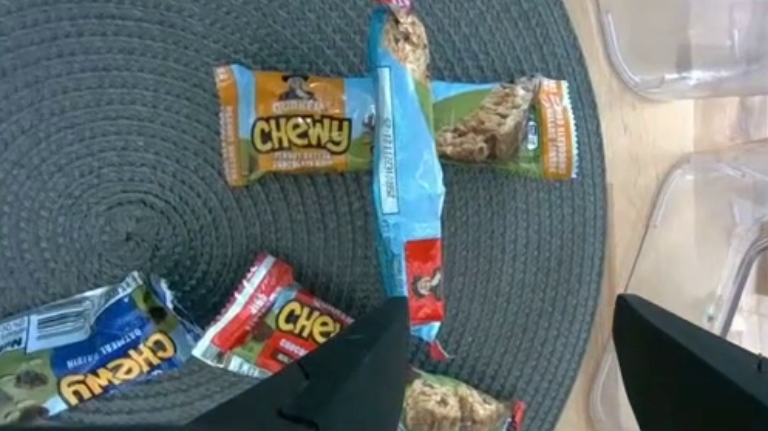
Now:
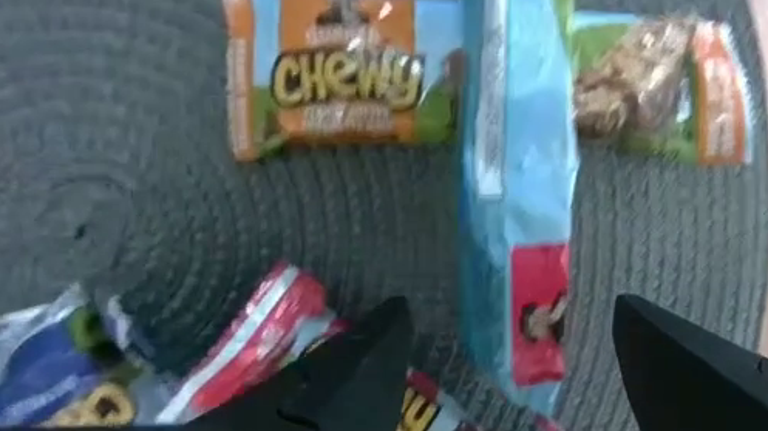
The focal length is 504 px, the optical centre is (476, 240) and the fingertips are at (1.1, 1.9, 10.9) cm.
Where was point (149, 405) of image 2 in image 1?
[182, 346]
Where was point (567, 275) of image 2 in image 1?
[440, 258]
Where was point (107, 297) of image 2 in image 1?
[159, 280]
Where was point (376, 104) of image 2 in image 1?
[321, 150]
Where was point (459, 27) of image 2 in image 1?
[372, 100]
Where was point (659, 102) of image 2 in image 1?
[511, 140]
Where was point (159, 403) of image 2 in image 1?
[189, 345]
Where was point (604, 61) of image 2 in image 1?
[472, 115]
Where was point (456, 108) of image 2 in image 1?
[372, 154]
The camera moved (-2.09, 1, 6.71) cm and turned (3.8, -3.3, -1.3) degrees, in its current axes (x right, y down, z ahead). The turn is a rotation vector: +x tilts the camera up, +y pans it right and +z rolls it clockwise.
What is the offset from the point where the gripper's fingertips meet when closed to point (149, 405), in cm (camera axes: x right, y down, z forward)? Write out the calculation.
Same point in image 1: (182, 346)
Lens distortion: small
With the camera's turn undone = (182, 346) rotated by (-3.8, 3.3, 1.3) degrees = (213, 371)
Parallax in x = 213 - 149 = 64 px
Pixels from centre = 213 - 476 = -263 px
Depth = (focal length · move right - pixels from centre · move ahead) / parallax = (504 · (-2.09) - (-263) · 6.71) / 64 = (-1053.36 - (-1764.73)) / 64 = 711.37 / 64 = 11.1 cm
Right of the camera = (x - centre x) · depth / focal length = (149 - 476) · 11.1 / 504 = -7.2 cm
Down from the camera = (y - centre y) · depth / focal length = (405 - 240) · 11.1 / 504 = 3.6 cm
From the fingertips = (right, down, depth) - fingertips = (-7.2, 3.6, 11.1) - (1.1, 1.9, 10.9) = (-8.3, 1.7, 0.2) cm
Between the fingers? no
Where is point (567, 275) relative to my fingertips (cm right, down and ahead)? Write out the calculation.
Same point in image 1: (440, 258)
Lens distortion: small
With the camera's turn undone = (440, 258) rotated by (-3.8, 3.3, 1.3) degrees = (468, 291)
Parallax in x = 468 - 567 = -99 px
Pixels from centre = 468 - 476 = -8 px
Depth = (focal length · move right - pixels from centre · move ahead) / parallax = (504 · (-2.09) - (-8) · 6.71) / (-99) = (-1053.36 - (-53.68)) / (-99) = -999.68 / (-99) = 10.1 cm
Right of the camera = (x - centre x) · depth / focal length = (567 - 476) · 10.1 / 504 = 1.8 cm
Down from the camera = (y - centre y) · depth / focal length = (275 - 240) · 10.1 / 504 = 0.7 cm
From the fingertips = (right, down, depth) - fingertips = (1.8, 0.7, 10.1) - (1.1, 1.9, 10.9) = (0.7, -1.2, -0.8) cm
Between the fingers? maybe
